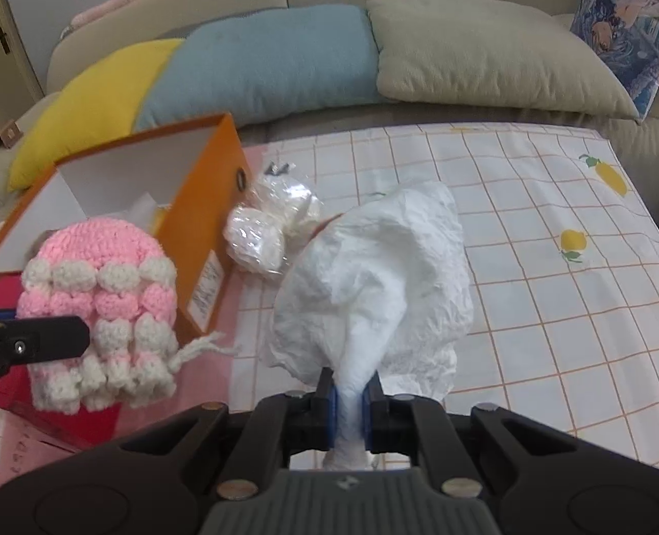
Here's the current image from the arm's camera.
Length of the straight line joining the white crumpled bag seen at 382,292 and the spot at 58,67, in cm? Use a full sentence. A string stretched from the white crumpled bag seen at 382,292 to the spot at 58,67 would measure 164.0 centimeters.
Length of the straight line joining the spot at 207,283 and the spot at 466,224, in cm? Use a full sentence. A string stretched from the spot at 207,283 to the spot at 466,224 would measure 26.3 centimeters.
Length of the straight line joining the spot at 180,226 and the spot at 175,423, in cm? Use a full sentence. A string stretched from the spot at 180,226 to the spot at 175,423 would measure 23.5 centimeters.
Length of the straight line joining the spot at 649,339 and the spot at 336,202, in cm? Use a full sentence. A string stretched from the spot at 649,339 to the spot at 336,202 would measure 36.1 centimeters.
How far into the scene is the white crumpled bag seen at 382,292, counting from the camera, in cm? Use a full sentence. From the lens, the white crumpled bag seen at 382,292 is about 13.5 centimeters away.
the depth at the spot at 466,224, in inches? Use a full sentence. From where the picture was taken, the spot at 466,224 is about 15.1 inches away.
